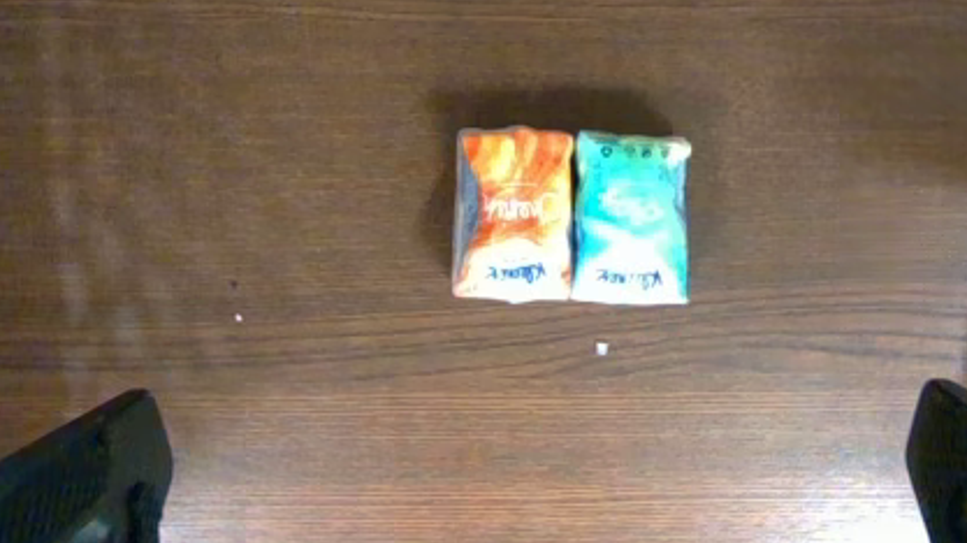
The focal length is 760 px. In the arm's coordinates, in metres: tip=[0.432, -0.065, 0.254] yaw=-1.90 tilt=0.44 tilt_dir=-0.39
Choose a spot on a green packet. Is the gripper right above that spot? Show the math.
Green packet: pixel (631, 168)
Spot straight below the gripper: (527, 229)
Offset right in the picture ≈ 0.045 m
Offset up in the picture ≈ 0.027 m
Picture right, in the arm's axes = (cos(yaw), sin(yaw)) = (cos(-1.90), sin(-1.90)) = (-0.323, -0.946)
Picture up, in the arm's axes = (-sin(yaw), cos(yaw)) = (0.946, -0.323)
Move = offset right × picture right + offset up × picture up = 0.045 × (-0.323, -0.946) + 0.027 × (0.946, -0.323) = (0.011, -0.051) m
Target = tip + move = (0.432, -0.065) + (0.011, -0.051) = (0.443, -0.116) m
Distance to move = √(0.011² + (-0.051)²) = 0.052 m
Lined up (within 0.02 m)? 0.052 ≥ 0.02, so no
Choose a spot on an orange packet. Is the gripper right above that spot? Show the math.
Orange packet: pixel (513, 175)
Spot straight below the gripper: (527, 229)
Offset right in the picture ≈ -0.006 m
Offset up in the picture ≈ 0.023 m
Picture right, in the arm's axes = (cos(yaw), sin(yaw)) = (cos(-1.90), sin(-1.90)) = (-0.323, -0.946)
Picture up, in the arm's axes = (-sin(yaw), cos(yaw)) = (0.946, -0.323)
Move = offset right × picture right + offset up × picture up = -0.006 × (-0.323, -0.946) + 0.023 × (0.946, -0.323) = (0.024, -0.002) m
Target = tip + move = (0.432, -0.065) + (0.024, -0.002) = (0.456, -0.067) m
Distance to move = √(0.024² + (-0.002)²) = 0.024 m
Lined up (within 0.02 m)? 0.024 ≥ 0.02, so no
